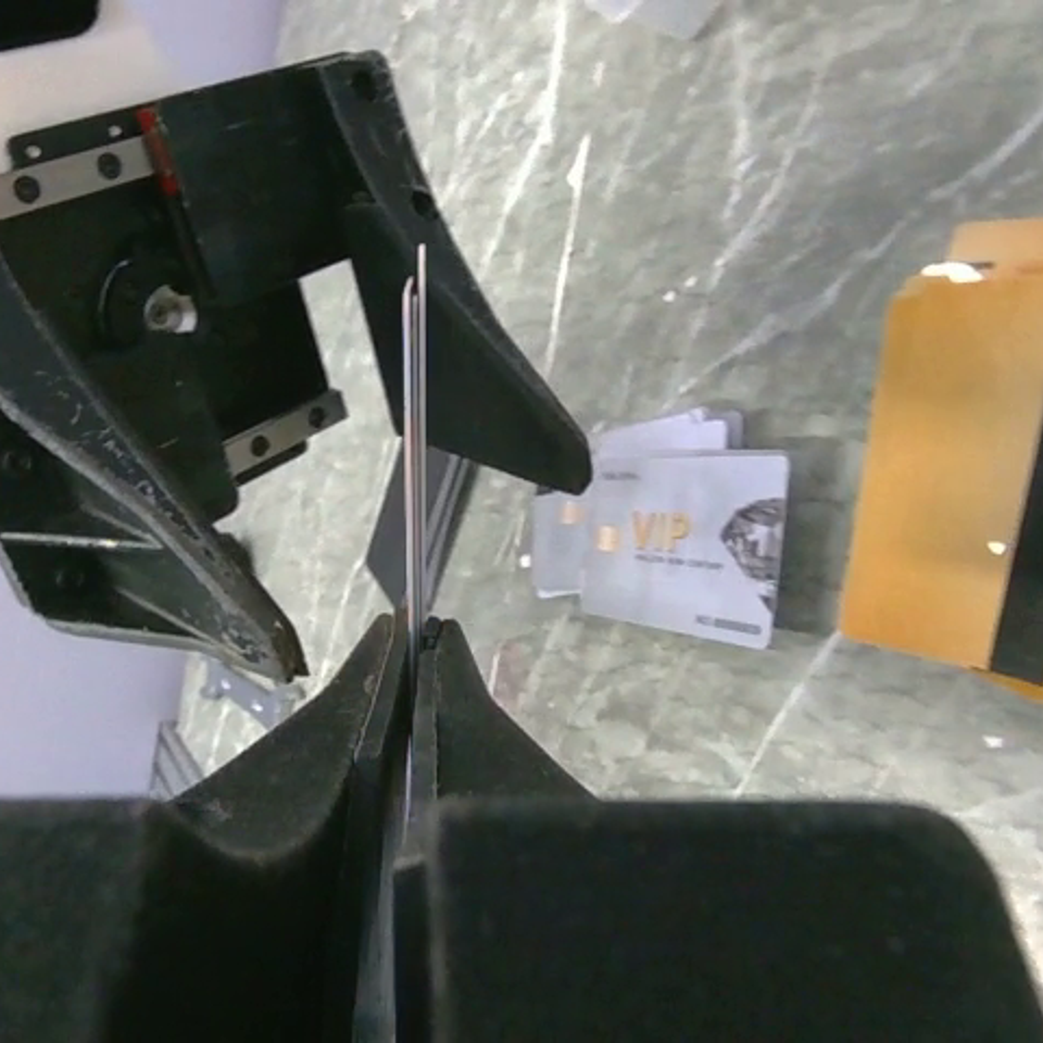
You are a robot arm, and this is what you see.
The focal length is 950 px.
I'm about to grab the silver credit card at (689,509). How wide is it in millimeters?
About 54 mm
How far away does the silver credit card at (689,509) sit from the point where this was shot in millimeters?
About 289 mm
